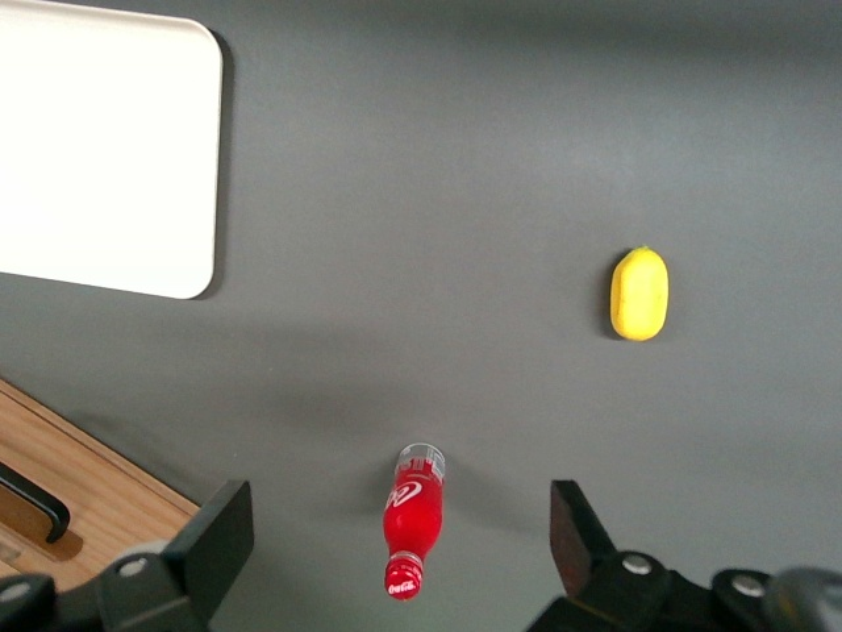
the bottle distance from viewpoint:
44 cm
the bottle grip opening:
5 cm
